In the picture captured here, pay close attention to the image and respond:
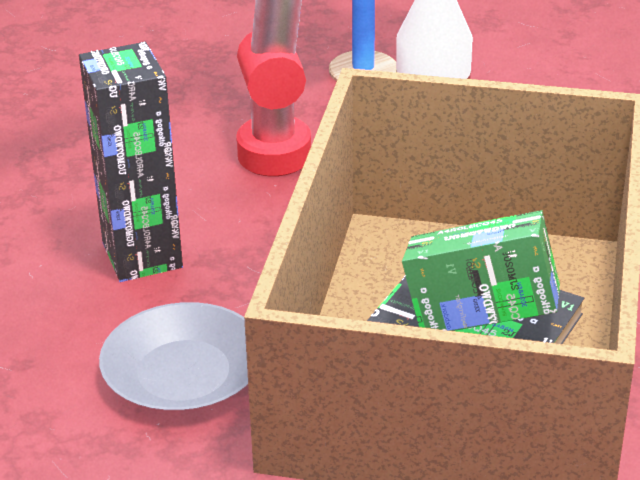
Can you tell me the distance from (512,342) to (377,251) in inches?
15.46

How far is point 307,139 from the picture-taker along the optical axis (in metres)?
1.620

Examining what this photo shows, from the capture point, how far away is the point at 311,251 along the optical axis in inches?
52.71

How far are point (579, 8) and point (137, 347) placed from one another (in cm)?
85.3

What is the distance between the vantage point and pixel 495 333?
1.361 meters

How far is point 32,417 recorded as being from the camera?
1314 mm

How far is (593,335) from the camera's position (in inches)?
54.65

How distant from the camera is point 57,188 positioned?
1.608 m

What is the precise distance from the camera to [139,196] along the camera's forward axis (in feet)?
4.662

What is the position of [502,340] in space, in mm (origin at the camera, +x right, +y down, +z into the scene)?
(139, 77, 1126)

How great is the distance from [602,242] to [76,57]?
720mm

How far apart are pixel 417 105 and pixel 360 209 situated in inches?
5.70

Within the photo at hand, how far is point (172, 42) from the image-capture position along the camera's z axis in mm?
1872

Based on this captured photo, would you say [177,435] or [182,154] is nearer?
[177,435]

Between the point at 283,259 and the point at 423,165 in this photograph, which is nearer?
the point at 283,259

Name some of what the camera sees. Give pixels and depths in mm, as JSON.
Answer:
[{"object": "plate", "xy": [177, 356], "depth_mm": 1372}]

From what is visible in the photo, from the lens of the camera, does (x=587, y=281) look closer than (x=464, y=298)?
No

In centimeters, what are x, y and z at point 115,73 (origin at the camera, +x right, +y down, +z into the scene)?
(-18.9, -15.4, 136.2)
